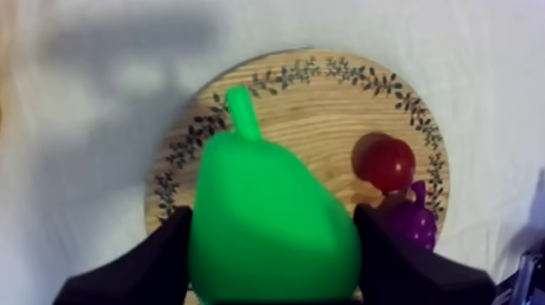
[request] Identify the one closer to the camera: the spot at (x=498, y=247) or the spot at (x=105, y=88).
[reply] The spot at (x=105, y=88).
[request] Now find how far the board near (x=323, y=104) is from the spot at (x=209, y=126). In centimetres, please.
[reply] 10.6 cm.
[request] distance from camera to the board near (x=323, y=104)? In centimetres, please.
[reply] 30.2 cm.
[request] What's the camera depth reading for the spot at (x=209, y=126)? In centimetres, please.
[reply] 28.6 cm.
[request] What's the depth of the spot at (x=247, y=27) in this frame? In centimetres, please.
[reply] 28.4 cm.
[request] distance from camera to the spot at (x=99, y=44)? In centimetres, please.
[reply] 26.2 cm.
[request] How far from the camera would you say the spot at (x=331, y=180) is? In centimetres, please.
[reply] 32.5 cm.
